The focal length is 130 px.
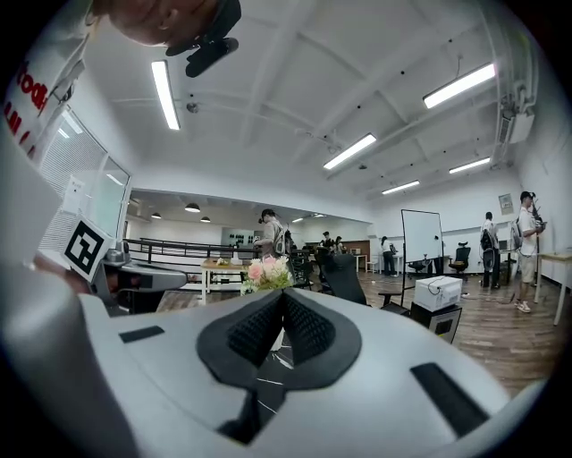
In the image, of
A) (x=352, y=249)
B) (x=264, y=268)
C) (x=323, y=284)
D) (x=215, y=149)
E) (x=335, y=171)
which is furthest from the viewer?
(x=352, y=249)

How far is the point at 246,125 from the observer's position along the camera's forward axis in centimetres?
254.9

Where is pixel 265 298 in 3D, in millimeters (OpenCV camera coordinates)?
(-15, 55, 91)

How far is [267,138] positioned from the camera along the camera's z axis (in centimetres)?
302.5

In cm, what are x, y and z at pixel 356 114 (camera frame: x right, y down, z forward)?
(144.3, -225.0, 209.9)

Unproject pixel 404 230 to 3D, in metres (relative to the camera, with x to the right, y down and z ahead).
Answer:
(1.993, 0.109, 1.817)

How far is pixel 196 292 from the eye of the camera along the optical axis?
7.673ft

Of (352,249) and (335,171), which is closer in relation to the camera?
(335,171)

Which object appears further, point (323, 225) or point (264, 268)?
point (323, 225)

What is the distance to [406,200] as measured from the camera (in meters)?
3.935

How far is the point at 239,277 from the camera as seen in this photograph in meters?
3.210

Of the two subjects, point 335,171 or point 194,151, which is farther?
point 335,171

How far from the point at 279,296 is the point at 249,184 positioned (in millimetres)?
3380

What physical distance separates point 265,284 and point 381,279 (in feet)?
15.943

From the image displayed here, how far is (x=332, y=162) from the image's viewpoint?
259.7 cm

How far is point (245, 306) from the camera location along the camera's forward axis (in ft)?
0.247

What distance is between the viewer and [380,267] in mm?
4642

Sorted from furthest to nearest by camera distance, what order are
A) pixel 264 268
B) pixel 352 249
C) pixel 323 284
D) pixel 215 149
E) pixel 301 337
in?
pixel 352 249 → pixel 215 149 → pixel 323 284 → pixel 264 268 → pixel 301 337

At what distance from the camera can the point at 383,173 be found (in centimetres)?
367.7

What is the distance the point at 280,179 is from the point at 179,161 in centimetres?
259.4

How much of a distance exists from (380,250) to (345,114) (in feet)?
16.445

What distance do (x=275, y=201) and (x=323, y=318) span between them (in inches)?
136.08

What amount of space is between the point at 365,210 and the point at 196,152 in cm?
612.7
